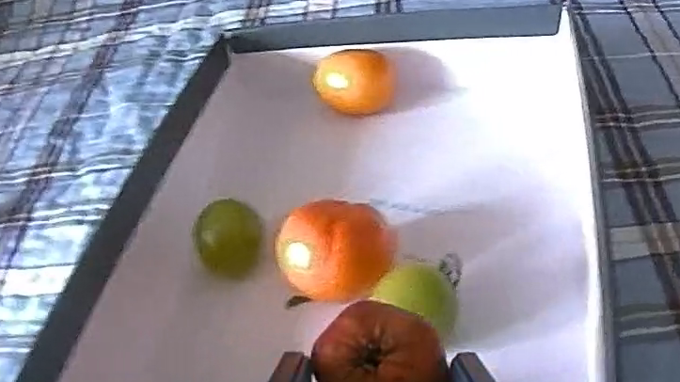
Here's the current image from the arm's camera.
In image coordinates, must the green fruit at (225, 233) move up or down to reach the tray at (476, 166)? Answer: Up
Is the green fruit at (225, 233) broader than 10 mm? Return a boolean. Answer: True
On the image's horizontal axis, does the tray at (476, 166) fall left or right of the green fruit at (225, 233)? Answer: Right
